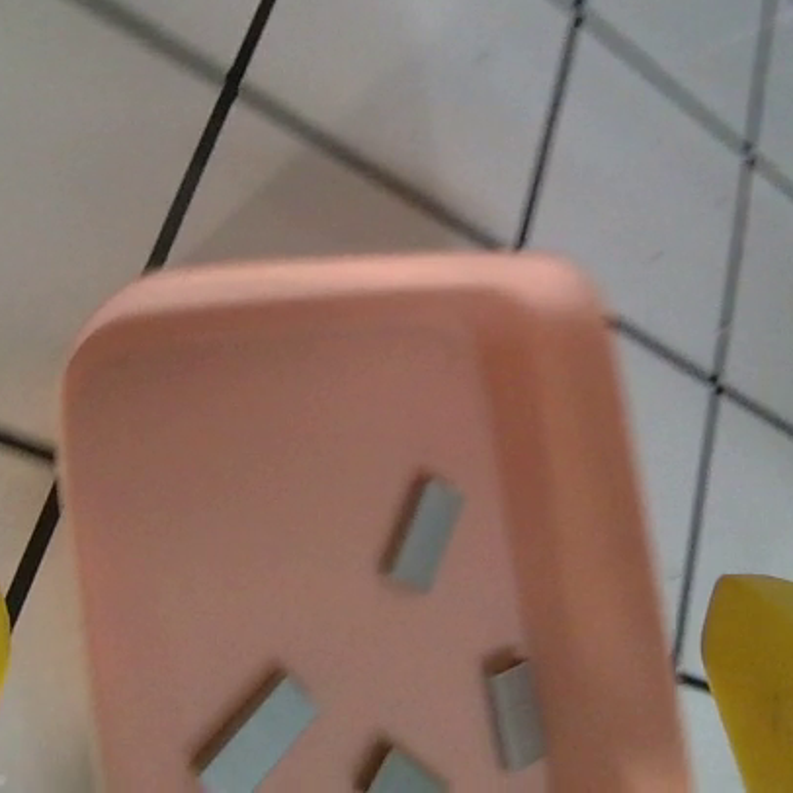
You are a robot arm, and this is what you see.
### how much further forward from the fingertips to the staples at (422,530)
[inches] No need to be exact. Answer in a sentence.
Moving straight along its axis, the tool tip reaches the level of the staples at (422,530) after 3 inches.

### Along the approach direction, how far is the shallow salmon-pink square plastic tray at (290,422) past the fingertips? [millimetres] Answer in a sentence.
The forward distance from the fingertips along the tool axis to the shallow salmon-pink square plastic tray at (290,422) is 89 millimetres.

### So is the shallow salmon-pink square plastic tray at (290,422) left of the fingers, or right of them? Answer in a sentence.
From the hand's current position, the shallow salmon-pink square plastic tray at (290,422) is to the left.

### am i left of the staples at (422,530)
yes

